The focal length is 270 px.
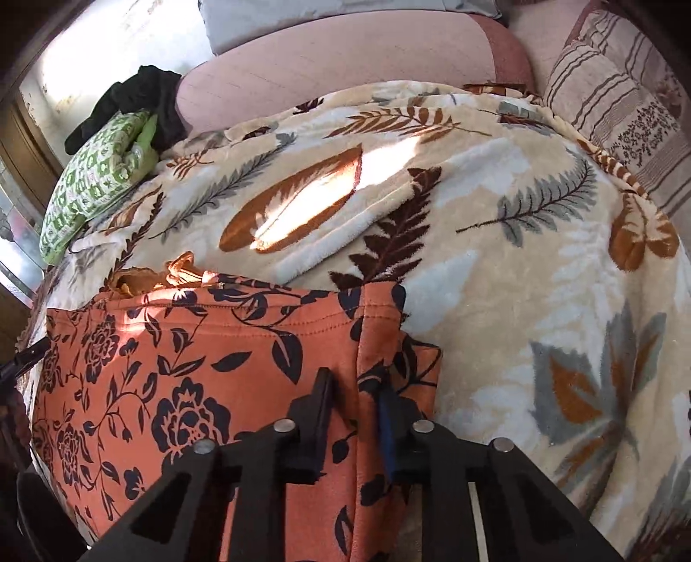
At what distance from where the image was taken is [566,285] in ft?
0.461

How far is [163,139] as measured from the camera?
0.381m

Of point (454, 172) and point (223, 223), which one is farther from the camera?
point (223, 223)

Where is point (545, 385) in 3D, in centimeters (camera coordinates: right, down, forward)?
(10.9, 4.5, 11.4)

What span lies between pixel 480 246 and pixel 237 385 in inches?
7.12

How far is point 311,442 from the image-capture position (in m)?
0.074

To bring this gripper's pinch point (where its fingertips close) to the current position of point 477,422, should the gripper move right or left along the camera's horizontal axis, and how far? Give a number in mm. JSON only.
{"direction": "right", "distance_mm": 64}

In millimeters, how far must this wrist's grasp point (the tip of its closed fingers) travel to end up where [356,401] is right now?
21

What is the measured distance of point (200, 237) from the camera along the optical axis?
25.4cm

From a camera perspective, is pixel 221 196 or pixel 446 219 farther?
pixel 221 196

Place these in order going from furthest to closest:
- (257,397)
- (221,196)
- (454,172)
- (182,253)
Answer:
(221,196) → (182,253) → (454,172) → (257,397)

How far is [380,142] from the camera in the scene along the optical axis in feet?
0.855

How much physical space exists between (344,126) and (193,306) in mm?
301

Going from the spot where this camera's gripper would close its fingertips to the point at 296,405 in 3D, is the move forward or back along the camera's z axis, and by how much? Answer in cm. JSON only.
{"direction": "back", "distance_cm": 3.7}

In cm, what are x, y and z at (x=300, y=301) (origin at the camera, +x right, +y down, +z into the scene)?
(-2.9, -0.2, 15.5)

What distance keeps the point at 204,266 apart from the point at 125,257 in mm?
201

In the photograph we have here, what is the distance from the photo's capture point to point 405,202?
8.19 inches

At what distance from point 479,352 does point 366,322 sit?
0.225 feet

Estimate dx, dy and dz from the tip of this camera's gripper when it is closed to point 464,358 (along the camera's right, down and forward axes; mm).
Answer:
(62, -7, 6)

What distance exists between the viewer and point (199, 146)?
0.395 meters

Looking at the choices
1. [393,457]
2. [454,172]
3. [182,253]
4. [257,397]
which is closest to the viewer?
[393,457]

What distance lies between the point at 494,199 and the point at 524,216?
0.098ft

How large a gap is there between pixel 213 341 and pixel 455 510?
0.155m

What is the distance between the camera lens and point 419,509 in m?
0.100

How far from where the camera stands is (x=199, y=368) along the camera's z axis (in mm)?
140

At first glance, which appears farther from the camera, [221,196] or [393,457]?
[221,196]

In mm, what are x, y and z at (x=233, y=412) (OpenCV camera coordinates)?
(-61, 56, 121)
